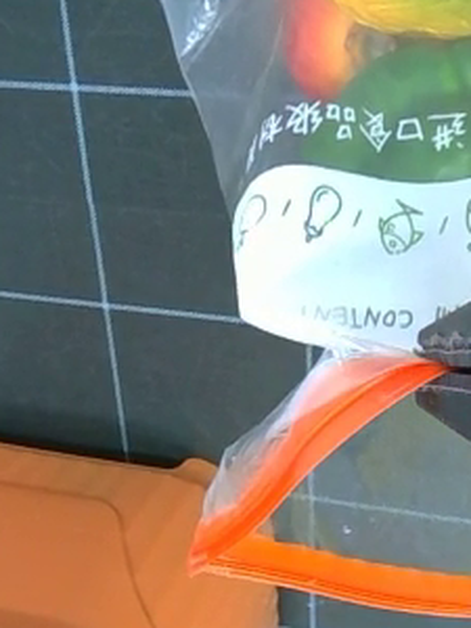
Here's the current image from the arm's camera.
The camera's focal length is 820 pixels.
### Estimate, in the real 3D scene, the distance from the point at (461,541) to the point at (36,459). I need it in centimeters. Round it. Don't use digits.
twenty-three centimetres

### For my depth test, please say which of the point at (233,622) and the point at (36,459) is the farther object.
the point at (36,459)

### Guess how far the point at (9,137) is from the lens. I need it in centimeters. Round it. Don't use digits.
forty-one centimetres

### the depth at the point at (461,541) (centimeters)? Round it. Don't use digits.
forty-three centimetres

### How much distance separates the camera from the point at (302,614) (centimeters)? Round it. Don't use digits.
forty-eight centimetres

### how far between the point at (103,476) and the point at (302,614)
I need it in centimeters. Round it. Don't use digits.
fifteen centimetres

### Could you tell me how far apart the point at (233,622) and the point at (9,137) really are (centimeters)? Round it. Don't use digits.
twenty-five centimetres

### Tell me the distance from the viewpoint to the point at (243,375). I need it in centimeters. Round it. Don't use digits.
forty-two centimetres

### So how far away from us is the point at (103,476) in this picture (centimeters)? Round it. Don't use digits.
forty-three centimetres

